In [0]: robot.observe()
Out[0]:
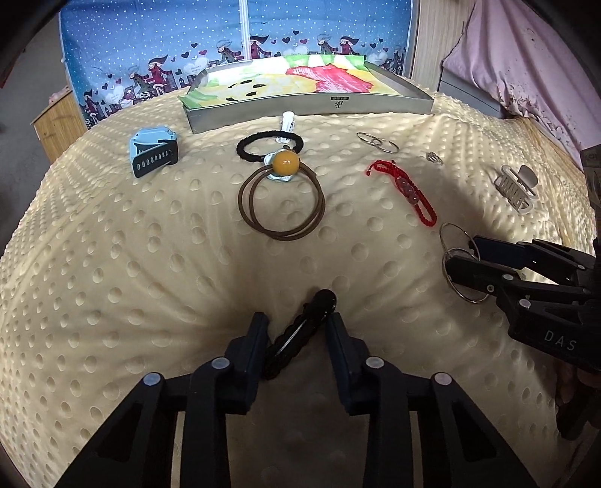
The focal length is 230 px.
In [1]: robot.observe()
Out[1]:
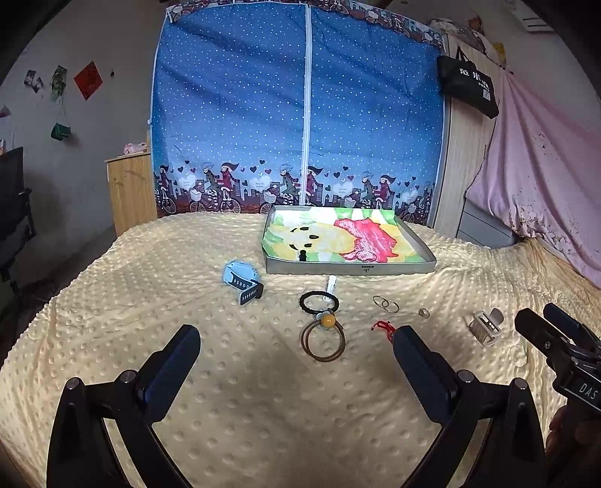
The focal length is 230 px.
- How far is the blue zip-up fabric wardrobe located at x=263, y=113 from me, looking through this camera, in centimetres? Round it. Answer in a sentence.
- Measured from the camera, the blue zip-up fabric wardrobe located at x=263, y=113 is 87 cm away.
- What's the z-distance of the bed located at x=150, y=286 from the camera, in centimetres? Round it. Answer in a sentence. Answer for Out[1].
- Relative to the camera, the bed located at x=150, y=286 sits at a depth of 33 cm.
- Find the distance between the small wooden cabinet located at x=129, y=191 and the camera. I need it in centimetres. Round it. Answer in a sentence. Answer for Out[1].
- The camera is separated from the small wooden cabinet located at x=129, y=191 by 112 cm.
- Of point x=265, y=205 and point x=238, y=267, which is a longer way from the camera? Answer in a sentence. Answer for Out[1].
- Between point x=265, y=205 and point x=238, y=267, the object deeper in the scene is point x=265, y=205.
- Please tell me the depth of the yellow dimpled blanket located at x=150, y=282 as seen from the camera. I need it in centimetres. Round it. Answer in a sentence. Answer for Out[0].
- The range from the camera to the yellow dimpled blanket located at x=150, y=282 is 11 cm.
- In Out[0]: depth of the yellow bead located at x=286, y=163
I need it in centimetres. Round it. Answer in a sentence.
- In camera coordinates, the yellow bead located at x=286, y=163 has a depth of 14 cm.
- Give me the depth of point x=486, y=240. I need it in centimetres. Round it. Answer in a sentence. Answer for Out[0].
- Along the camera's viewing axis, point x=486, y=240 is 13 cm out.
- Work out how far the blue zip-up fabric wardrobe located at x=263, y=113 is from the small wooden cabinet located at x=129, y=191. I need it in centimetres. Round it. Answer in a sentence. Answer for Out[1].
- The distance of the blue zip-up fabric wardrobe located at x=263, y=113 from the small wooden cabinet located at x=129, y=191 is about 96 cm.
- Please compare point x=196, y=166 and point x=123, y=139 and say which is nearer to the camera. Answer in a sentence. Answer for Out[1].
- Checking point x=196, y=166 against point x=123, y=139, the one with less depth is point x=196, y=166.
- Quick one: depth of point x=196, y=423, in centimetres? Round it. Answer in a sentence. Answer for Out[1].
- The estimated depth of point x=196, y=423 from the camera is 16 cm.
